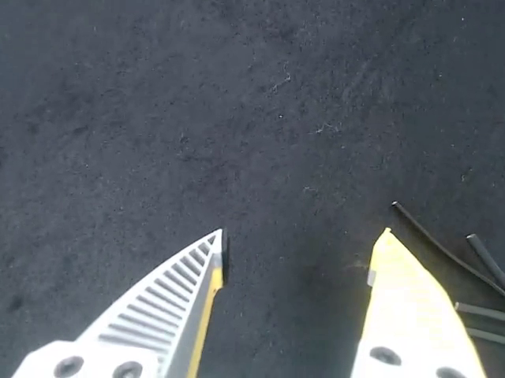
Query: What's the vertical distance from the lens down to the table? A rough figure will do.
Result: 200 millimeters.
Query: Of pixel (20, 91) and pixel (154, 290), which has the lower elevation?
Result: Pixel (20, 91).
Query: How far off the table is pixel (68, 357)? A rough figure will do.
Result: 123 millimeters.
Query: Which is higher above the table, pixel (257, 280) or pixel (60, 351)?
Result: Pixel (60, 351).
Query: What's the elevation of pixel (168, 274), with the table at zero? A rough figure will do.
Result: 94 millimeters.
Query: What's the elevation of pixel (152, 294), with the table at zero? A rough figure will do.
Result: 102 millimeters.
